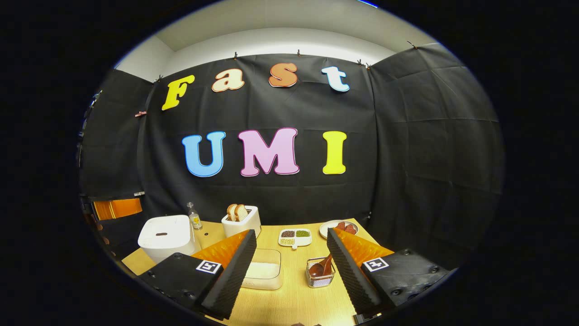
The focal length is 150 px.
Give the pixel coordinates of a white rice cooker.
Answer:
[165,235]

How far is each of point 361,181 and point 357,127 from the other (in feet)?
1.453

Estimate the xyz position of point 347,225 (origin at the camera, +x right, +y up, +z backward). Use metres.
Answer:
(0.310, -0.360, -0.683)

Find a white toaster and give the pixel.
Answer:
(242,219)

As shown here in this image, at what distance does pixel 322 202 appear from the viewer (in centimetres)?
90.9

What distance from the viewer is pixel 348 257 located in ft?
0.249

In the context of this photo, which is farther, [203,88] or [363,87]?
[363,87]

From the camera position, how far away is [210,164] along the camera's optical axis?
0.800 metres

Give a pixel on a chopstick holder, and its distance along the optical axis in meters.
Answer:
(320, 273), 0.307 meters

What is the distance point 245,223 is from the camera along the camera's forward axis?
0.548 meters

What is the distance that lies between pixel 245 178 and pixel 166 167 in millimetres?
594

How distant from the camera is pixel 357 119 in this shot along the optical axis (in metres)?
0.925

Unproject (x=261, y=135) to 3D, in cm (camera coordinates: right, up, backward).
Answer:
(-16.9, 21.3, -83.4)

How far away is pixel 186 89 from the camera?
68.4cm

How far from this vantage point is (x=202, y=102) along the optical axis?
72.8 centimetres

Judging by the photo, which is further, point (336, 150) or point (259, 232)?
point (336, 150)

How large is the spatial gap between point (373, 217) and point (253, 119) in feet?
3.896

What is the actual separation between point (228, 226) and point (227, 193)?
0.342m

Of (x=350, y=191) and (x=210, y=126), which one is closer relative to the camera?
(x=210, y=126)

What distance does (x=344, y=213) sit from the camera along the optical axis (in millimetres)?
939

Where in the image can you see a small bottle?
(194,217)
